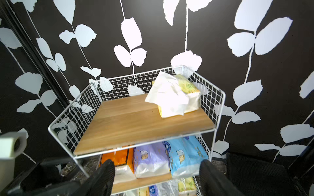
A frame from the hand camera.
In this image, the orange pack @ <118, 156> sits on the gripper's left.
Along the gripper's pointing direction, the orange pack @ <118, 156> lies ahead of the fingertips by 14.8 centimeters.
